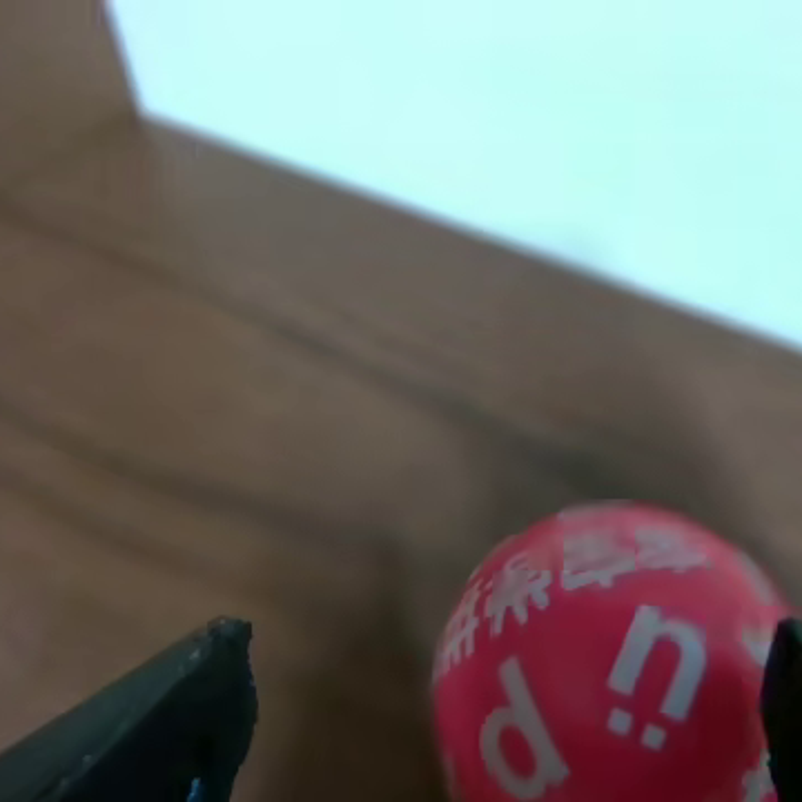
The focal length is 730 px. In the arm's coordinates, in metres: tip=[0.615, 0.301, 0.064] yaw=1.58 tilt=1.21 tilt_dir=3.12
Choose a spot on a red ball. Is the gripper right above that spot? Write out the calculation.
Red ball: pixel (609, 656)
Where the gripper would land: (489, 676)
Error right in the picture: about 0.015 m
Error up in the picture: about 0.001 m
Picture right, in the arm's axes = (cos(yaw), sin(yaw)) = (cos(1.58), sin(1.58)) = (-0.009, 1.000)
Picture up, in the arm's axes = (-sin(yaw), cos(yaw)) = (-1.000, -0.009)
Move = error right * picture right + error up * picture up = 0.015 * (-0.009, 1.000) + 0.001 * (-1.000, -0.009) = (-0.001, 0.015) m
Goal = tip + move = (0.615, 0.301) + (-0.001, 0.015) = (0.614, 0.316) m
Length of the move = sqrt((-0.001)^2 + 0.015^2) = 0.015 m
Lined up (within 0.02 m)? 0.015 < 0.02, so yes
